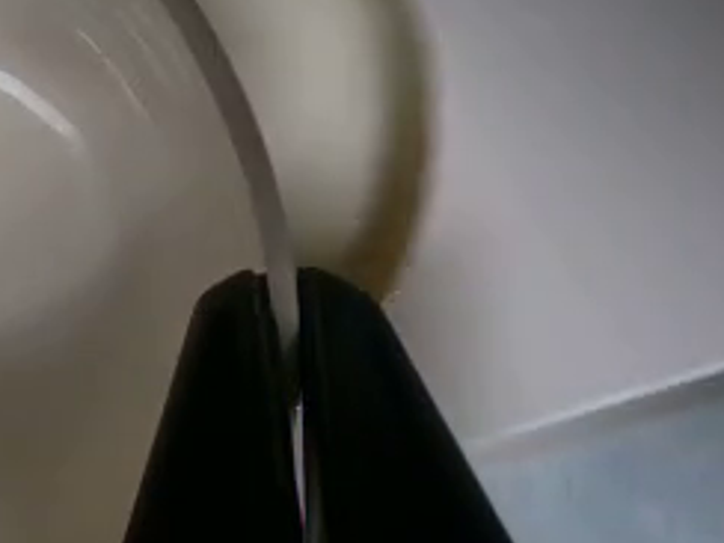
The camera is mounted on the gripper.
From the viewpoint, point (550, 93) is farther than point (22, 206) by approximately 2.2 in.
From the viewpoint, point (695, 517) is farther than point (40, 253) by approximately 15.9 in.
Point (571, 4) has a depth from the camera of 9.1 in.
The distance from point (695, 517) to point (40, 253) is 19.4 in.
Going straight from point (571, 4) to point (22, 206) covers 5.2 in.
